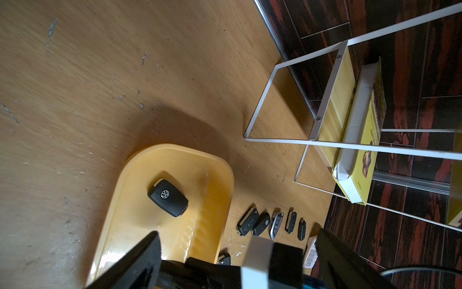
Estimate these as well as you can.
the small black key @ <167, 197> overall length = 0.067 m
